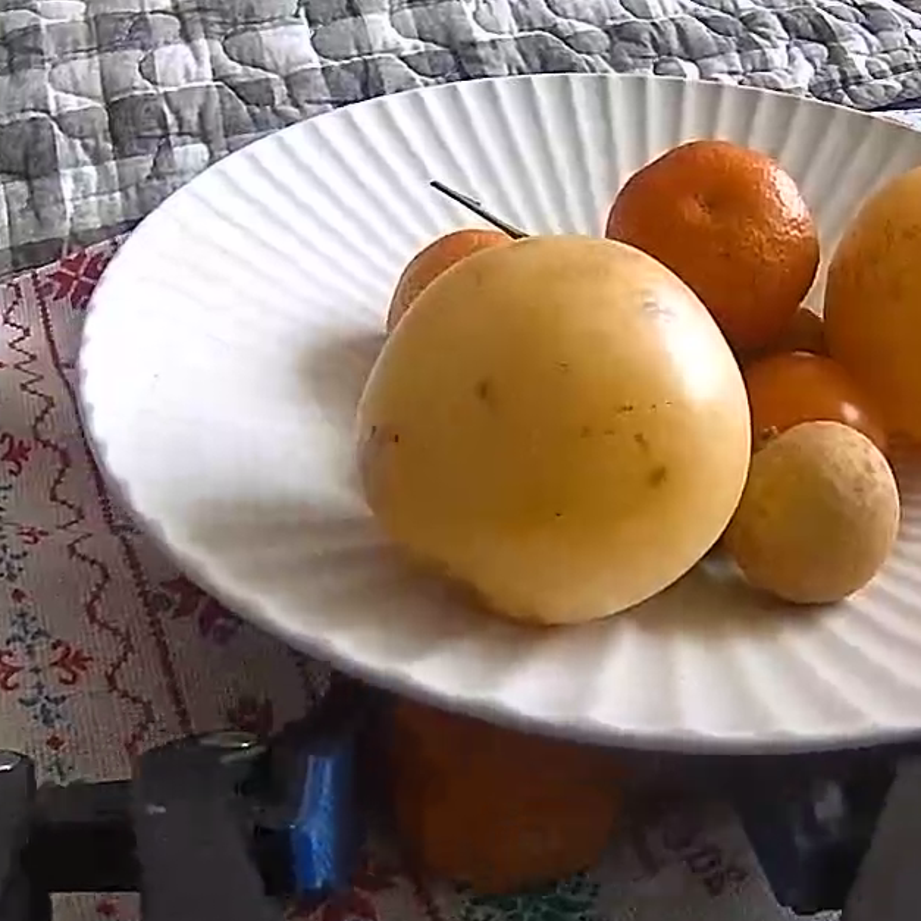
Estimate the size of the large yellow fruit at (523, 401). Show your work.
Actual span ≈ 4.7 cm
Edge pixels: (401, 320), (720, 532)
Span in the image = √((720 − 401)² + (532 − 320)²) = 383 px
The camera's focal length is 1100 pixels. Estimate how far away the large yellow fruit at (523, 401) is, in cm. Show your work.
Distance = focal length × actual span / span in the image = 1100 × 4.7 / 383 = 13.5 cm
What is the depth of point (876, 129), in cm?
26.2
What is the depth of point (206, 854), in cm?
7.9
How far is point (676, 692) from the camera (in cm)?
12.2
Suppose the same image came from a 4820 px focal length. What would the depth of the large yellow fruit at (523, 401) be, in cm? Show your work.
Distance = focal length × actual span / span in the image = 4820 × 4.7 / 383 = 59.1 cm
